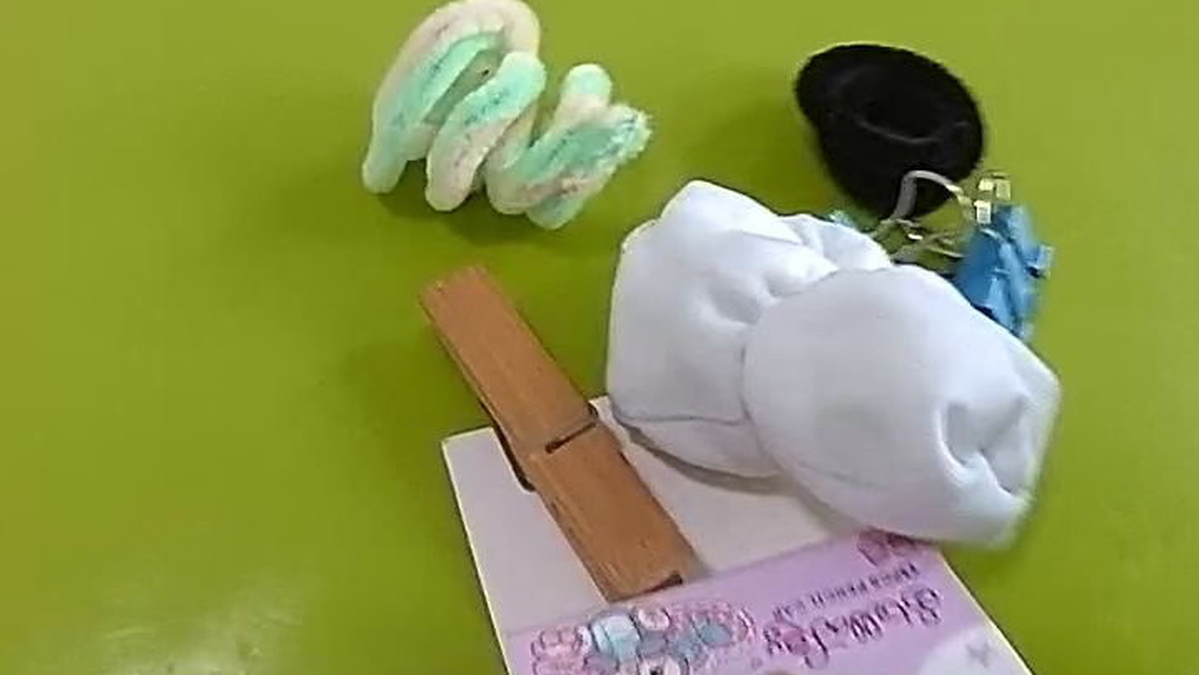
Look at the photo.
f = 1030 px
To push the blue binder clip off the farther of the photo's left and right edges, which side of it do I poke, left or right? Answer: Right.
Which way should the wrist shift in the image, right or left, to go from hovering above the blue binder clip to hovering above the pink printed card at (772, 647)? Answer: Left.
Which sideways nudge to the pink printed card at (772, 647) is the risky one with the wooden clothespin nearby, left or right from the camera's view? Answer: Left.
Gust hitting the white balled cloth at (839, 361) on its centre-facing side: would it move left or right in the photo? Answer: Right.
